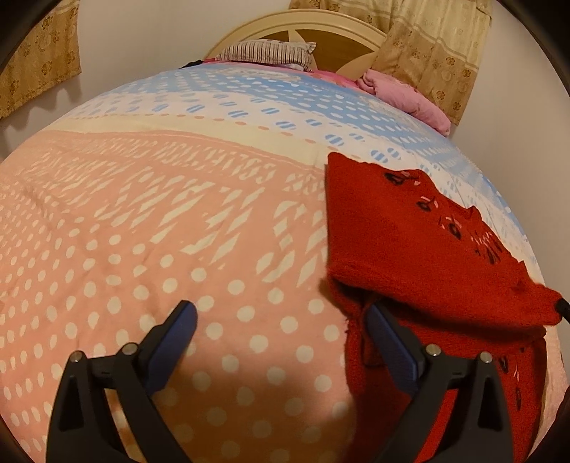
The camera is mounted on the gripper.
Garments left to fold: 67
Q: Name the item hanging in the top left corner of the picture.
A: It is a yellowish patterned curtain.
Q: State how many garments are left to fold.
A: There are 67 garments left to fold.
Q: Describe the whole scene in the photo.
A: A bed with a curved wooden headboard is covered by a patterned spread with pale dots on a peach area and blue patches further back. A red garment lies partly folded on the right side, and pillows or cushions rest near the headboard. Patterned yellowish curtains hang at the back, and two dark gripper fingers reach in from the bottom edge.
Q: Please tell me the depth of the surface at (291, 368) as seen from the camera. Report lengths in inches. Tell me briefly.
A: It's about 3.8 inches away.
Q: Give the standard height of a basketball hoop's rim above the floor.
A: 10 feet (about 3.05 metres)
Q: camera-to-surface at (278, 188) minus camera-to-surface at (355, 370) (inches)? Tell me briefly.
A: Roughly 3.6 inches farther from the camera.
Q: distance from camera to the bedspread located at (142, 232) (inches)? Tell me briefly.
A: 5.2 inches or so.
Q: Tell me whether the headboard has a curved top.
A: Yes, the headboard has a curved top.
